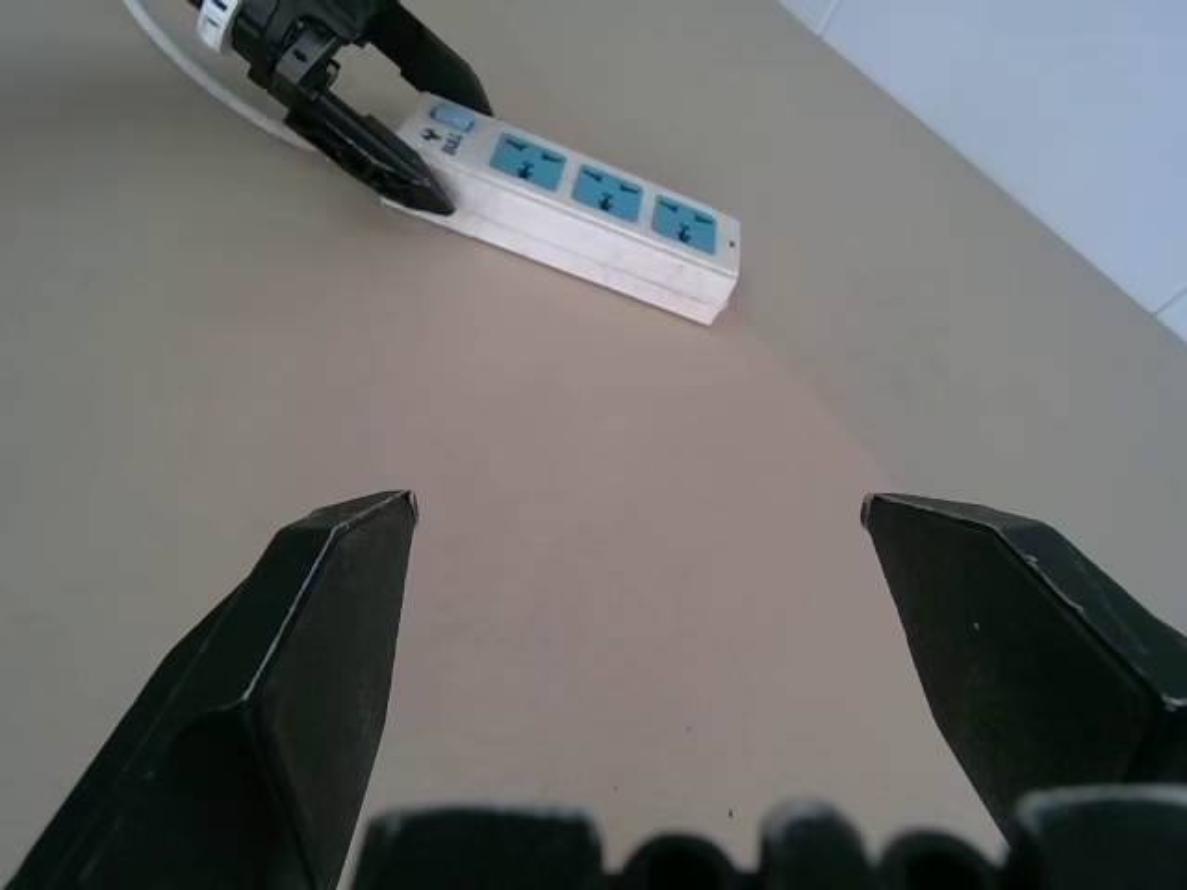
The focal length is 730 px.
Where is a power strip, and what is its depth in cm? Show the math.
Pixel: (529, 195)
Edges: (422, 155), (737, 274)
Size in the image = sqrt((737 - 422)^2 + (274 - 155)^2) = 337 px
True size ≈ 16.0 cm
Distance from the camera = focal length * true size / size in the image = 730 * 16.0 / 337 = 34.7 cm
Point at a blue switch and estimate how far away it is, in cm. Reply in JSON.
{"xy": [459, 119], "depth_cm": 35.7}
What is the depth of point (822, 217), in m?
0.507
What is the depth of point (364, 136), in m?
0.307
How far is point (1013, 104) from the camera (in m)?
0.581
